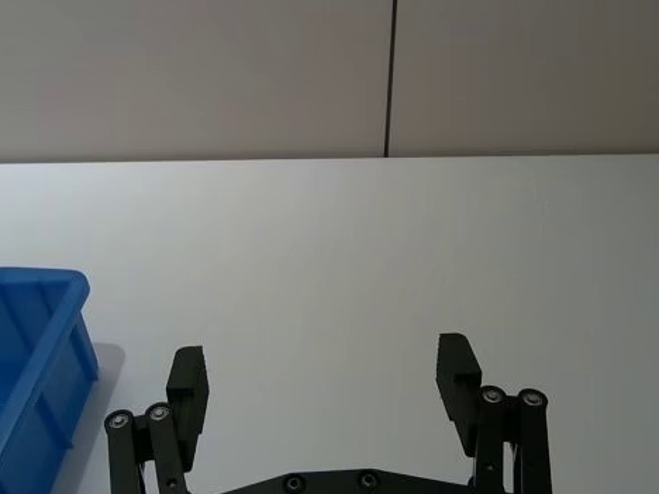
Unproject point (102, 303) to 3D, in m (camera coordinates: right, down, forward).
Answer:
(-0.167, 0.041, 0.401)

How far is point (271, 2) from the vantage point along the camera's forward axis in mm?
467

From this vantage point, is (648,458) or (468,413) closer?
(468,413)

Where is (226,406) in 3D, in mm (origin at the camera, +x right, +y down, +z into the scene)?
(-62, 95, 335)

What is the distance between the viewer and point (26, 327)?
0.335 m

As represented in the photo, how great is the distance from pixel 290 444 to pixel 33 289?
0.174 metres

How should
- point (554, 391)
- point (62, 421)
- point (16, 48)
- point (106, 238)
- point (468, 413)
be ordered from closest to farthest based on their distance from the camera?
1. point (468, 413)
2. point (62, 421)
3. point (554, 391)
4. point (106, 238)
5. point (16, 48)

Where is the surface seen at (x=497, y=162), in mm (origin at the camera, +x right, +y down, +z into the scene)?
(164, -83, 544)

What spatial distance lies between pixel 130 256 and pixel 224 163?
0.497 ft

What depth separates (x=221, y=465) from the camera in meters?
0.306

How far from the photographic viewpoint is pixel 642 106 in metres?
0.531

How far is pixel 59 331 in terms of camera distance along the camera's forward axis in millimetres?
284

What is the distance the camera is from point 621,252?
17.39 inches

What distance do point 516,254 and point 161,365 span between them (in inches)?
10.90

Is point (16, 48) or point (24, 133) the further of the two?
point (24, 133)

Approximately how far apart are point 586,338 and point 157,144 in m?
0.423

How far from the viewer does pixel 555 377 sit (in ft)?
1.154

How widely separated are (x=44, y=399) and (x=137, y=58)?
1.110ft

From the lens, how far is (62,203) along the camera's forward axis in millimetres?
498

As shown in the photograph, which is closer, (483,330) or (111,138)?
(483,330)

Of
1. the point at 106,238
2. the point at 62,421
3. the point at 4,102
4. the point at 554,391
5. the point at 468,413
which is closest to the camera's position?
the point at 468,413

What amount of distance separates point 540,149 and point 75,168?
18.50 inches

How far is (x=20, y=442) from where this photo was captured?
0.256 metres
